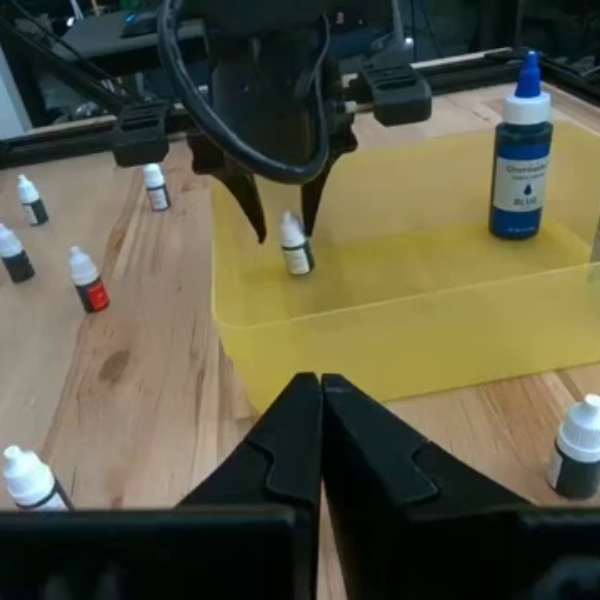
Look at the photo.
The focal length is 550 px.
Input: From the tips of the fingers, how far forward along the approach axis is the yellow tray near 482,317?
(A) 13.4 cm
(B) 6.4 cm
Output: A
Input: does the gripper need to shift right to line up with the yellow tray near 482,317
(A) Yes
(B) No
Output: A
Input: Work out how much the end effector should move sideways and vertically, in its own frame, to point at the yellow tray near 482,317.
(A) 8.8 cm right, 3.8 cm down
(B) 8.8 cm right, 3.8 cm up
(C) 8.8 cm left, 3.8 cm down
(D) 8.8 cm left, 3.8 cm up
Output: A
